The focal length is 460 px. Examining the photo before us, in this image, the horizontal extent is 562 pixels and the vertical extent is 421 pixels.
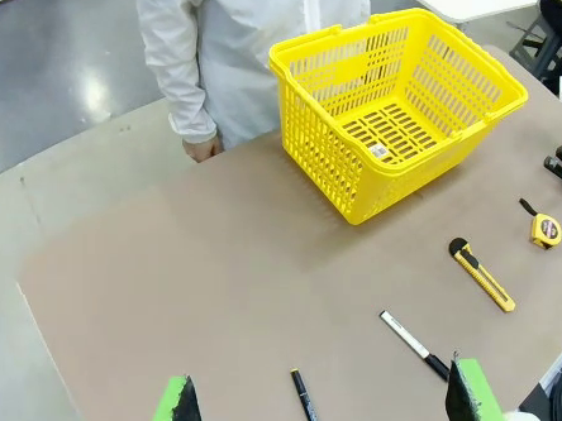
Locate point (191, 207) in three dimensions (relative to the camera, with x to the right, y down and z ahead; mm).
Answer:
(-134, -4, 678)

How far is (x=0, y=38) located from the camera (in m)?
2.241

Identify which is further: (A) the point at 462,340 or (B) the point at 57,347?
(A) the point at 462,340

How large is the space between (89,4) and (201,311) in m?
2.585

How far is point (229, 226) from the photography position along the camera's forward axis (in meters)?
0.667

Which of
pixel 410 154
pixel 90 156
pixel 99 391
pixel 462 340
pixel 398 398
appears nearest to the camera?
pixel 99 391

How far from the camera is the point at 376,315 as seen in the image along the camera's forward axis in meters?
0.616

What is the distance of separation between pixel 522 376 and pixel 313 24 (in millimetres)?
640

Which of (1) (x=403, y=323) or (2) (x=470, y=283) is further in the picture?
(2) (x=470, y=283)

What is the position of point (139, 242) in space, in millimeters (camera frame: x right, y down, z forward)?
(-203, 44, 636)

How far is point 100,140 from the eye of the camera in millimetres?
1867

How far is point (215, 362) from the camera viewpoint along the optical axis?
0.555 m

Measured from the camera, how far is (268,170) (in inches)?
28.90

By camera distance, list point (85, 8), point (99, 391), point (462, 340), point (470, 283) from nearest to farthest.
1. point (99, 391)
2. point (462, 340)
3. point (470, 283)
4. point (85, 8)

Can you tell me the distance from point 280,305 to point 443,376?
0.810ft

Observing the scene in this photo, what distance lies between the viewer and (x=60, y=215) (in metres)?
1.644

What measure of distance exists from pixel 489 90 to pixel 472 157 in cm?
15.3

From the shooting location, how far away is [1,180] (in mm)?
1702

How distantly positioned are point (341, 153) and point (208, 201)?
0.736ft

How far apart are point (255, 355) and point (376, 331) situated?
170 millimetres

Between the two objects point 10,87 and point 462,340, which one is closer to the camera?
point 462,340

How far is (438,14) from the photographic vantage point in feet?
3.755

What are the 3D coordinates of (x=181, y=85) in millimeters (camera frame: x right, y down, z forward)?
(-178, -227, 793)
